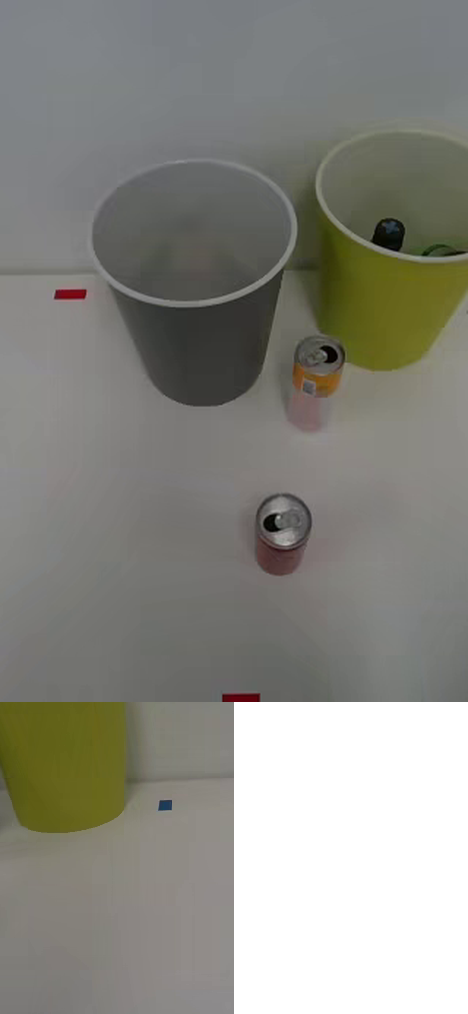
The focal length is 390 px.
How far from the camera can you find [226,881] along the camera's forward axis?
1.258 feet

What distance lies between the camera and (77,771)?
473 millimetres

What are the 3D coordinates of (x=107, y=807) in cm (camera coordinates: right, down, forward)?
(-1.2, -6.7, 52.2)

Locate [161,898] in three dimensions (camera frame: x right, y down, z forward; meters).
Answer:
(0.042, 0.038, 0.372)

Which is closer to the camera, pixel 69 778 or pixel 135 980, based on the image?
pixel 135 980

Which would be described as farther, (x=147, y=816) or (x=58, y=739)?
(x=147, y=816)

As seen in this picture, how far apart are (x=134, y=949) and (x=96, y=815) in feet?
0.789

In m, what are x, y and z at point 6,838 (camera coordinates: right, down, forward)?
(-0.143, -0.026, 0.516)

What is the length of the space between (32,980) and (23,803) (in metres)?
0.272

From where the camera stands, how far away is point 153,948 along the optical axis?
0.314m

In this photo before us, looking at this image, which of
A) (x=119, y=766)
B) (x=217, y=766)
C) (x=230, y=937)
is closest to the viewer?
(x=230, y=937)

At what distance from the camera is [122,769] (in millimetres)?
532

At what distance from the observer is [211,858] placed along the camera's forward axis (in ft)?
1.391

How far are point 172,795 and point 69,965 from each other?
0.358 m

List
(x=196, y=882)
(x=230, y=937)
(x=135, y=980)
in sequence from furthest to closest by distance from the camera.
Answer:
(x=196, y=882) > (x=230, y=937) > (x=135, y=980)

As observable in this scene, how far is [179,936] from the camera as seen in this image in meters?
0.324

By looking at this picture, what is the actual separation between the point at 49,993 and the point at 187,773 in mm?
469

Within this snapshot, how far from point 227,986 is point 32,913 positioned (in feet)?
0.613

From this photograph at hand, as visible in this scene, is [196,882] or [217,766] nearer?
[196,882]

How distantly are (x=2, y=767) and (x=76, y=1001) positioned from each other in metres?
0.332

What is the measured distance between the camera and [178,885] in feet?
1.269

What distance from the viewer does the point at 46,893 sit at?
1.305 feet

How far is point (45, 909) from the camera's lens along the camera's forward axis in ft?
1.229
